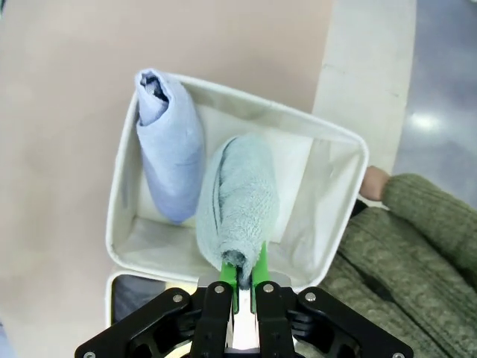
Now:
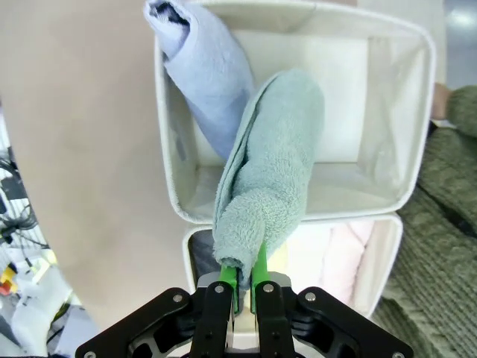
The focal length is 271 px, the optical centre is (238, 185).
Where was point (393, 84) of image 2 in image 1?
[324, 181]
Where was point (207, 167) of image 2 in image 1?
[144, 219]
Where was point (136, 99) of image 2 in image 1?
[98, 139]
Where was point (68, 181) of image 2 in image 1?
[15, 193]
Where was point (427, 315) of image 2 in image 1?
out of view
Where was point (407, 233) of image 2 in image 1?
hidden
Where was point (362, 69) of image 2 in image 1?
[301, 163]
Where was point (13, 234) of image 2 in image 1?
out of view
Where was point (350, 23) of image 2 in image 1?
[298, 123]
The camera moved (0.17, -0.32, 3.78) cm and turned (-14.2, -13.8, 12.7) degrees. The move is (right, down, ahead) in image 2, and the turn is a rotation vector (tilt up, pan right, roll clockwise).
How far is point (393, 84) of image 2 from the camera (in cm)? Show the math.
In image 1: (324, 181)
Lens distortion: too large to triangulate
Depth by eye: about 28.5 cm
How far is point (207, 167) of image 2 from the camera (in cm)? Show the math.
In image 1: (144, 219)
Lens distortion: small
With the camera's turn undone = (144, 219) rotated by (14.2, 13.8, -12.7) degrees = (215, 163)
Shift in x = 215 - 207 = 8 px, too small to triangulate
Depth by eye: about 38.7 cm
